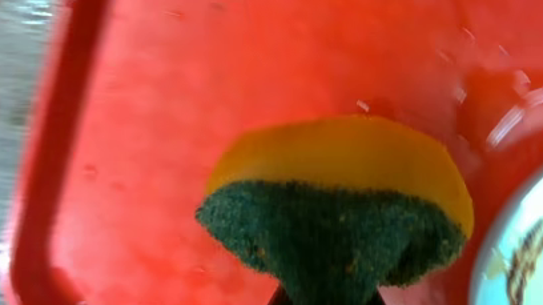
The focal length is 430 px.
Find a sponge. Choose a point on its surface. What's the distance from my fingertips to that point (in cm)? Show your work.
Where the fingertips would meet: at (325, 290), depth ~ 9.5 cm
Sponge: at (338, 209), depth ~ 7.2 cm
Ahead = object depth - fingertip depth = 7.2 - 9.5 = -2.3 cm
Right of the fingertips ~ 0.2 cm
Down from the fingertips ~ -2.2 cm
Straight-line distance = sqrt(ahead**2 + right**2 + down**2) = sqrt((-2.3)**2 + 0.2**2 + (-2.2)**2) = 3.2 cm
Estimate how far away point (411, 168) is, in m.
0.077
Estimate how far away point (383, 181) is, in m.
0.074
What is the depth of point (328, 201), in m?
0.072
